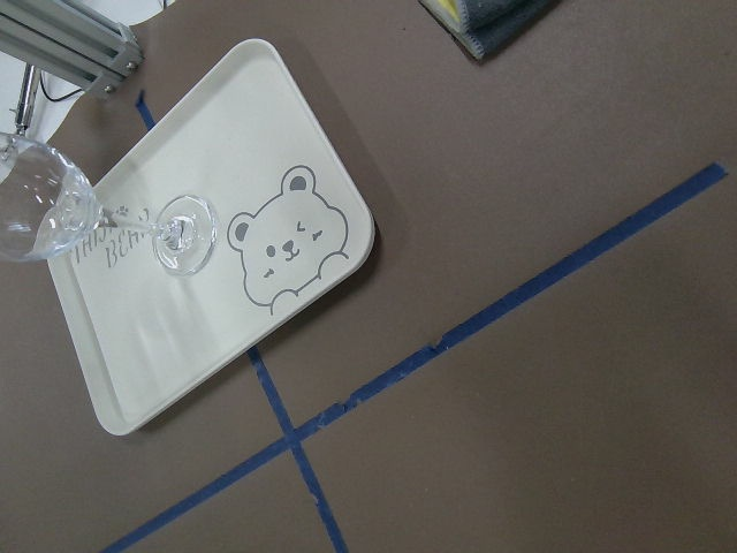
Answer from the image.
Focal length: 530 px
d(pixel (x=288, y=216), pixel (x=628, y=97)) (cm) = 24
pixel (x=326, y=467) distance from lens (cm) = 38
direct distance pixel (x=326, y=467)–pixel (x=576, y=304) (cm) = 20
